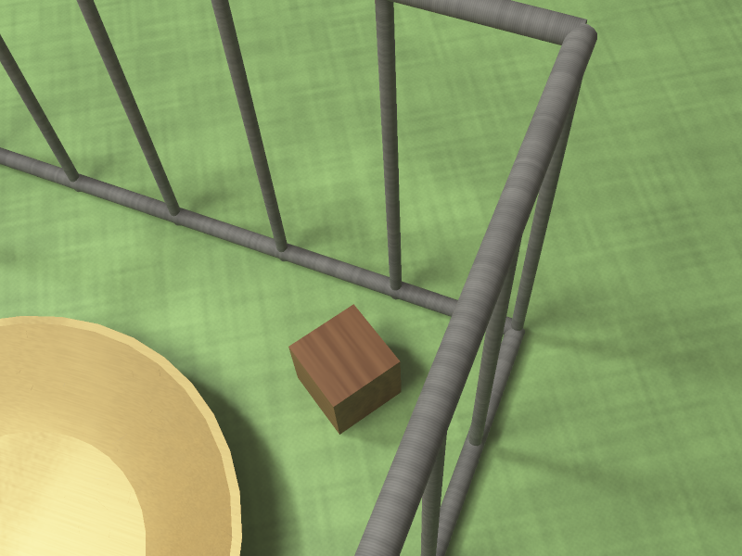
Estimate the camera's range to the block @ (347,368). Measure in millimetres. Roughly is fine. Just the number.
290

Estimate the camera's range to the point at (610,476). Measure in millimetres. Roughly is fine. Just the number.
296

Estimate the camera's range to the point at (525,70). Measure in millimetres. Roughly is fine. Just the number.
383

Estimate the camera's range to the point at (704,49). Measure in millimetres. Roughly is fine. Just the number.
385

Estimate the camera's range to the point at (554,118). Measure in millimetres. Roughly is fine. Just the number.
177

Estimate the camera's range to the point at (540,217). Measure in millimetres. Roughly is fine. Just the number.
251

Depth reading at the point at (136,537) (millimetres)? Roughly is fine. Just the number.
289

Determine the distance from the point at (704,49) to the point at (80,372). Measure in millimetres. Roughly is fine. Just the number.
289

